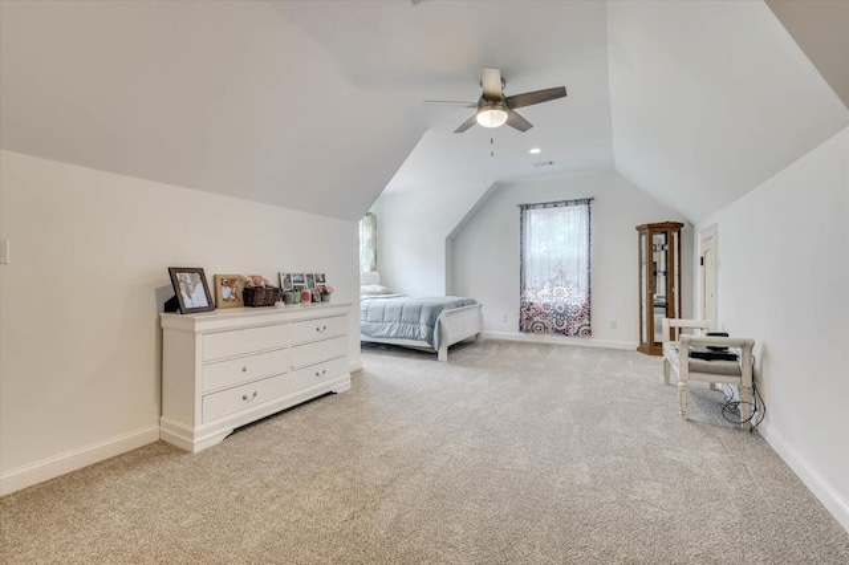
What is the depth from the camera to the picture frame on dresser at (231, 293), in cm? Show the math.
Edges: (229, 274), (229, 308)
Physical size parallel to the image plane: about 26.3 cm
Size in the image = 308 - 274 = 34 px
Focal length: about 370 px
Distance from the camera = focal length * physical size / size in the image = 370 * 26.3 / 34 = 286.2 cm
